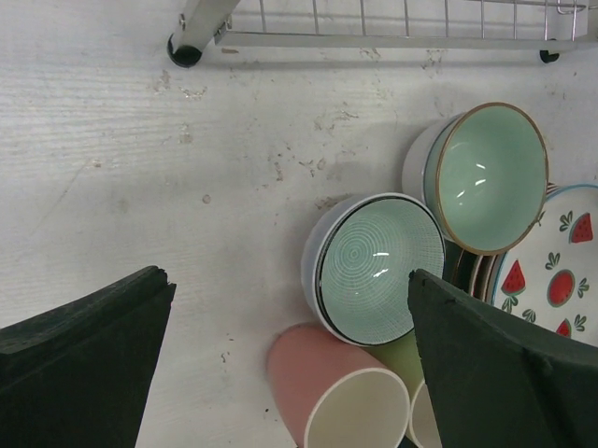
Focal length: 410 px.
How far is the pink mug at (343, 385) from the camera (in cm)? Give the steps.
Real size ≈ 9.8 cm
Edges: (271, 385), (404, 385)
Size in the image = 404 - 271 = 133 px
Distance from the camera = focal length × real size / size in the image = 410 × 9.8 / 133 = 30.2 cm
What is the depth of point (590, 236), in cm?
40.9
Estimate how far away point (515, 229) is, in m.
0.34
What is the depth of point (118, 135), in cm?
27.3
